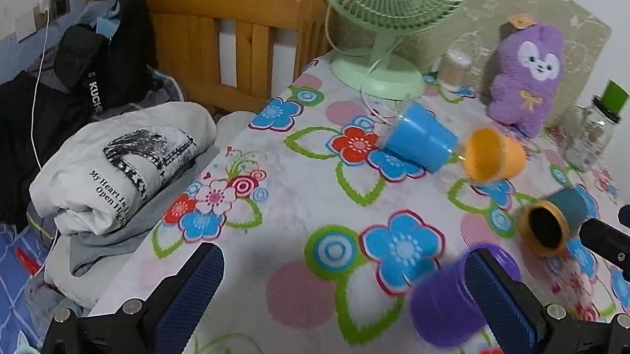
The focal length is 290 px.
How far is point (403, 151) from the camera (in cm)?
33.3
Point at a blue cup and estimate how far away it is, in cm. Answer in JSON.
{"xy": [419, 138], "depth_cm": 31.8}
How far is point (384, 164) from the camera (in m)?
0.343
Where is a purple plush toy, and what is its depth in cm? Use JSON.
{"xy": [524, 89], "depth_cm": 43.1}
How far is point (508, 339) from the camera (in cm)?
6.6
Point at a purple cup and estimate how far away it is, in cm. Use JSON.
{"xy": [445, 313], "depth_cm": 17.1}
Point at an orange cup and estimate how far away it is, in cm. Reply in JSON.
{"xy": [492, 155], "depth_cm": 32.9}
